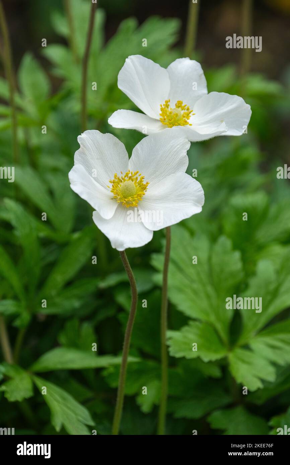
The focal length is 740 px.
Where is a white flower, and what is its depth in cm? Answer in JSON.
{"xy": [177, 101], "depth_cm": 33.1}
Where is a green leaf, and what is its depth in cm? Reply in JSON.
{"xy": [202, 278], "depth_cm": 38.9}
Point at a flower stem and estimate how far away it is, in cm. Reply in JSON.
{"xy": [163, 339], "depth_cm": 35.1}
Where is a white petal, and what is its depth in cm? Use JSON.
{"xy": [171, 201], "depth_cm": 30.2}
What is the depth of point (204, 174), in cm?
44.8
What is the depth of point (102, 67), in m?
0.47
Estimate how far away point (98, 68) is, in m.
0.47
